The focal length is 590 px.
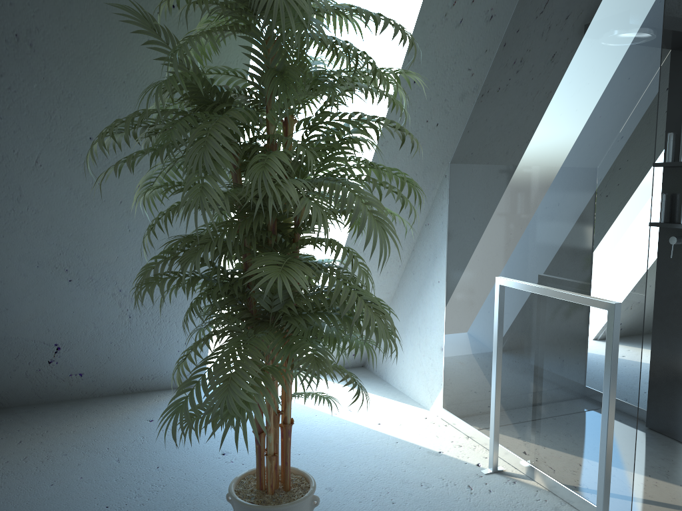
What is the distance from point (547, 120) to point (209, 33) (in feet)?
4.74

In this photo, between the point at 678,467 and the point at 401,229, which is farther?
the point at 401,229

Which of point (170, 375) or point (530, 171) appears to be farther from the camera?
point (170, 375)

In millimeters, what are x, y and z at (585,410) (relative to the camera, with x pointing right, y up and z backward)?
(924, -586, -2235)

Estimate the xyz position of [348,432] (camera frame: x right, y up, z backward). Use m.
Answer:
(0.04, -0.90, -2.99)

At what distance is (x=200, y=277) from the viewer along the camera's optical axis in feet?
5.58

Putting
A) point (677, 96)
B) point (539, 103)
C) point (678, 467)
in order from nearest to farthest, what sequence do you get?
point (539, 103) → point (678, 467) → point (677, 96)

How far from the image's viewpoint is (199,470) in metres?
2.58

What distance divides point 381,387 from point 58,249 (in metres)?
2.02

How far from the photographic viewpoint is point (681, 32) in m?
2.58

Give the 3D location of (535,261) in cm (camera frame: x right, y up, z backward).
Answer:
(81, -2, -246)

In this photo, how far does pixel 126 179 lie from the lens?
253cm

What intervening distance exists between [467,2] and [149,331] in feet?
7.48

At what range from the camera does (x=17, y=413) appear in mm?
3212

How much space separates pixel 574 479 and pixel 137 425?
2107 millimetres

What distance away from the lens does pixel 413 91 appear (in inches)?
105

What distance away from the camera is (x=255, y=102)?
1901 mm

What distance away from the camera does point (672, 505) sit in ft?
7.63

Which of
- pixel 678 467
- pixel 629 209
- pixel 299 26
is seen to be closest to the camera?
pixel 299 26

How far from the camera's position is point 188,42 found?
1506 millimetres

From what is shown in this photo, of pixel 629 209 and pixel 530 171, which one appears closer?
pixel 629 209

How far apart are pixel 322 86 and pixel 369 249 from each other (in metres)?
1.72

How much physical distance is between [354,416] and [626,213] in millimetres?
1807
